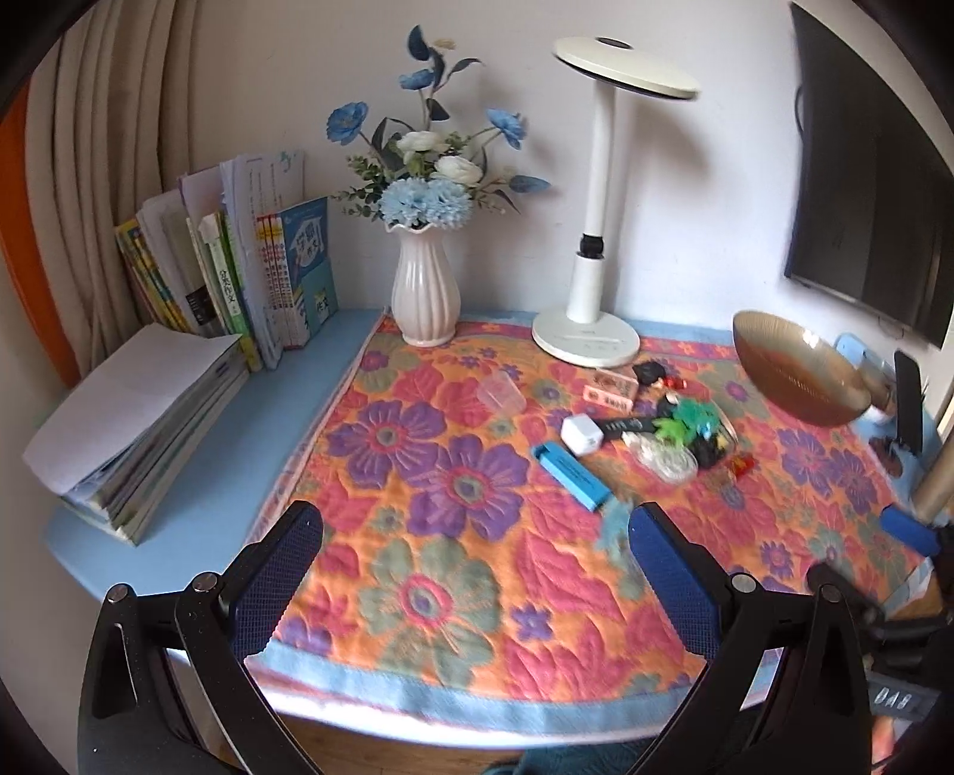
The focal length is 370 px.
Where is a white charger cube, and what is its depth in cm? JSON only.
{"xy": [582, 436], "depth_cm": 31.2}
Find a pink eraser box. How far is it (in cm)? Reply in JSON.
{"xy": [612, 391], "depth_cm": 37.3}
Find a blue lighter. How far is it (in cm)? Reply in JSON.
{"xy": [570, 476], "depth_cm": 29.2}
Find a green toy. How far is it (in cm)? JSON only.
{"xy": [686, 421], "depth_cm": 30.7}
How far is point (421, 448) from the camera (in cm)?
32.8
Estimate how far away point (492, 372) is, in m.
0.427
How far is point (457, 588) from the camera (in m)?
0.221
